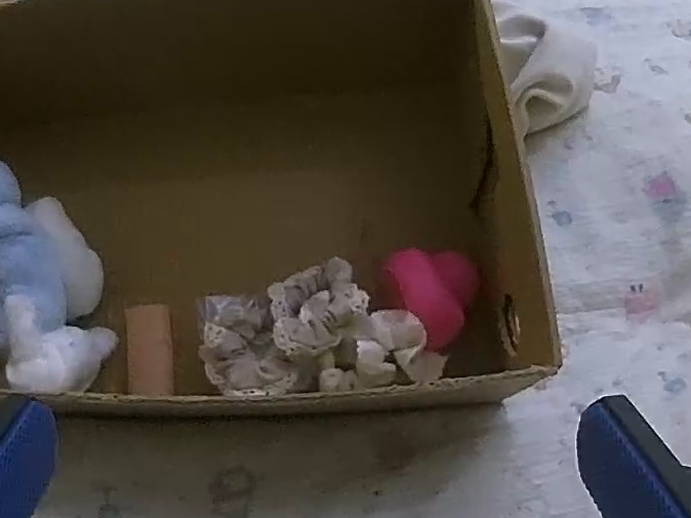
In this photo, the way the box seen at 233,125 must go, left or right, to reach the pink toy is right.
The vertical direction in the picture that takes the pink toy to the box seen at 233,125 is up.
